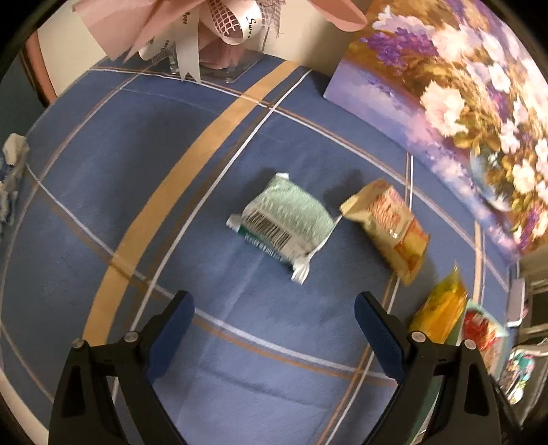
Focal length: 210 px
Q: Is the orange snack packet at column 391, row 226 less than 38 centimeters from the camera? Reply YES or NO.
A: YES
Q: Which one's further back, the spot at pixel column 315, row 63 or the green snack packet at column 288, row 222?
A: the spot at pixel column 315, row 63
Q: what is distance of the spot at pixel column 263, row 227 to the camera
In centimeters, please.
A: roughly 14.6 centimeters
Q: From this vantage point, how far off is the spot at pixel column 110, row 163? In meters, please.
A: roughly 0.160 meters
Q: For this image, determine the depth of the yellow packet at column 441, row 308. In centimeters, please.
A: roughly 14.8 centimeters
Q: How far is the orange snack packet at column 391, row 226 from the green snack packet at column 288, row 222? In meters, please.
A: roughly 0.092 meters
